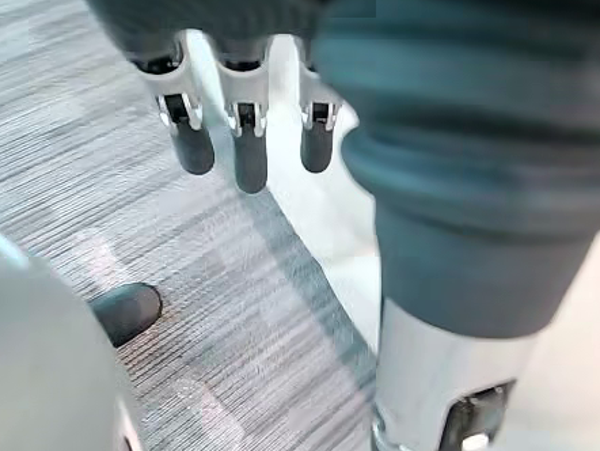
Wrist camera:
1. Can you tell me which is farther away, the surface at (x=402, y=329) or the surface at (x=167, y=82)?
surface at (x=167, y=82)
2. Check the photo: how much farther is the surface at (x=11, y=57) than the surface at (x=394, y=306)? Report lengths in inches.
20.8
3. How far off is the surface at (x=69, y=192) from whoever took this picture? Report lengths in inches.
21.9
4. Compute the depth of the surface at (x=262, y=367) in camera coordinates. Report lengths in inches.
22.2
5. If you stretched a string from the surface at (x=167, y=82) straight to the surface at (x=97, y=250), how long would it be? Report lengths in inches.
18.7
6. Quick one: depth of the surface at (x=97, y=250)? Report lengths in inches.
21.4
